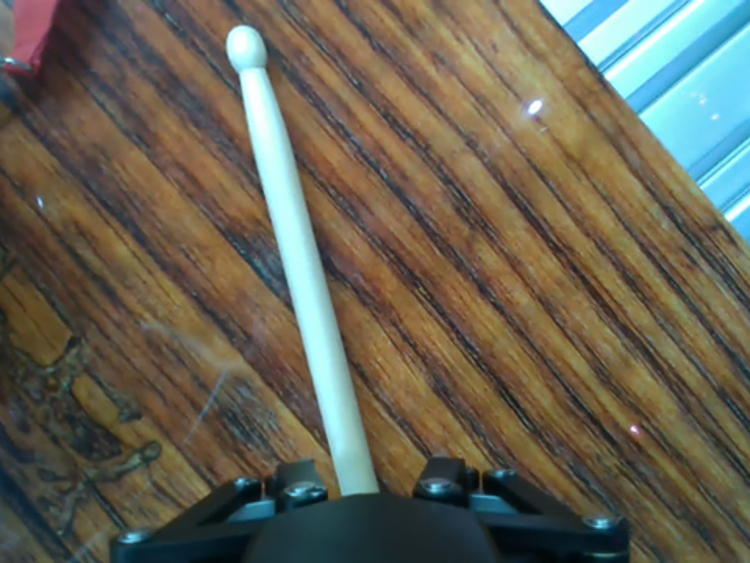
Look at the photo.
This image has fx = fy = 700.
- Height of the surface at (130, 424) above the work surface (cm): 0.0
